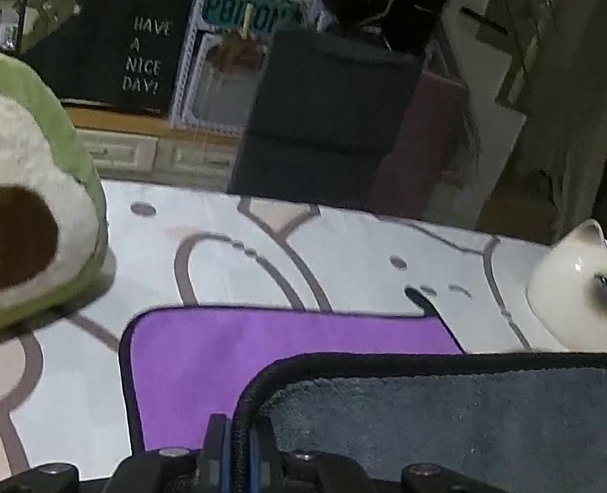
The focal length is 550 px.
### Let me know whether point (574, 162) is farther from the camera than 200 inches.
No.

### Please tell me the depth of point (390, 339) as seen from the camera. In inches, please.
17.1 inches.

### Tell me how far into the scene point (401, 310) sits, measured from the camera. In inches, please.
19.1 inches.

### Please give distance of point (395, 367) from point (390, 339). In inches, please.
10.4 inches.

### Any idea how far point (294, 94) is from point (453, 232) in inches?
23.4 inches.

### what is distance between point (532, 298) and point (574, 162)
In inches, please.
105.6 inches.

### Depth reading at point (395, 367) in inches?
6.9 inches.

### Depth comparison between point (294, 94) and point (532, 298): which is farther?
Point (294, 94).

